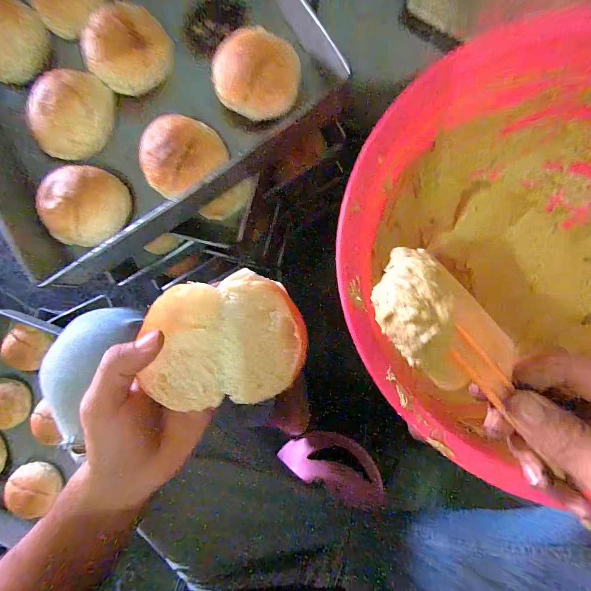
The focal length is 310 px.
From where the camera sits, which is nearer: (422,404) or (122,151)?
(422,404)

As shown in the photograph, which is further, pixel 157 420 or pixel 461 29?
pixel 461 29

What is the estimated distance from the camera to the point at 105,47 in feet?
1.222

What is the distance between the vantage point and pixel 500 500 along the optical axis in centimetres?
34.7

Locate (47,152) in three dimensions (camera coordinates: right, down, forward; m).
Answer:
(-0.314, -0.181, 0.395)

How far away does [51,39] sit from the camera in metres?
0.423

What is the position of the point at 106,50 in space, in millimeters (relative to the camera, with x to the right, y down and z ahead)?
(-226, -293, 374)

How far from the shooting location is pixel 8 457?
2.234 feet

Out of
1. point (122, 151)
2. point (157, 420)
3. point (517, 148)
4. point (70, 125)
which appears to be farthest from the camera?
point (122, 151)

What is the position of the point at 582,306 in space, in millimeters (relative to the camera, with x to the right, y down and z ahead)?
(328, 12, 357)

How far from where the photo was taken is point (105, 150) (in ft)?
1.406

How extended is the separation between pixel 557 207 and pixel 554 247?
0.048 m

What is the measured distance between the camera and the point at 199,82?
0.463 metres

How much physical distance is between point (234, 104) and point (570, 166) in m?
0.380

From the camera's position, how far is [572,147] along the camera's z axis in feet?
1.071

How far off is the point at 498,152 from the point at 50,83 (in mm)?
532

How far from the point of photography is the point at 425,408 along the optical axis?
23.8 cm

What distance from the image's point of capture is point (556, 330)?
0.370m

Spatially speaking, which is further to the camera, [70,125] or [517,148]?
[70,125]

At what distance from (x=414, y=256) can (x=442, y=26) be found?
0.406 meters

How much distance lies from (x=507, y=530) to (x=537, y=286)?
0.911 feet

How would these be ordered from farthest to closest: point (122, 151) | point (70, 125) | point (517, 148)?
point (122, 151)
point (70, 125)
point (517, 148)

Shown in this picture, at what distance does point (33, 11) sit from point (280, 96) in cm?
35.3
